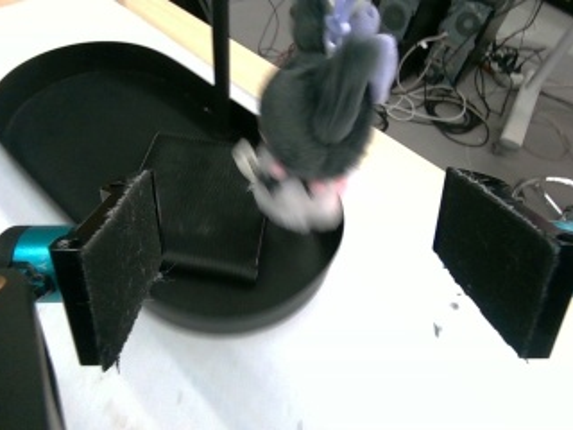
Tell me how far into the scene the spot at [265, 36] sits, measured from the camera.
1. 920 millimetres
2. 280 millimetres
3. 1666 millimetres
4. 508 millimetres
3. 1666 millimetres
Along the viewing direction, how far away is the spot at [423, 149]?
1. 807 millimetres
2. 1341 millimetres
2. 1341 millimetres
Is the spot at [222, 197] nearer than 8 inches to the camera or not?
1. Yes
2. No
2. No
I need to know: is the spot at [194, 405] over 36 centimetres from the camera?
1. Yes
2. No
2. No
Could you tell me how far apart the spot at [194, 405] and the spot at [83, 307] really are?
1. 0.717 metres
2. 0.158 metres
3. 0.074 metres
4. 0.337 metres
2. 0.158 metres
